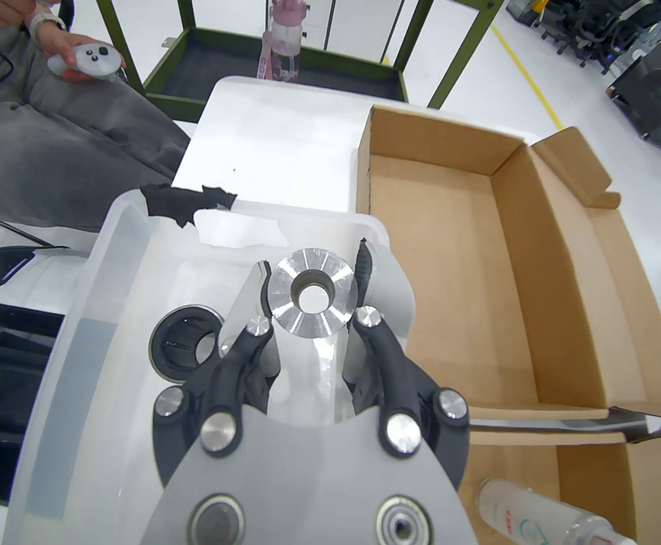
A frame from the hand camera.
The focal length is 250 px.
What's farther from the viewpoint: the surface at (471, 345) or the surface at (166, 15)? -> The surface at (166, 15)
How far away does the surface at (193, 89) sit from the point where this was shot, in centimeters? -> Roughly 62.2 cm
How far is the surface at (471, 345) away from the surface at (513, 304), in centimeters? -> Roughly 8.1 cm
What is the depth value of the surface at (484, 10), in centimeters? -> Roughly 35.3 cm
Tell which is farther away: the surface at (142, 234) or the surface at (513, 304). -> The surface at (513, 304)
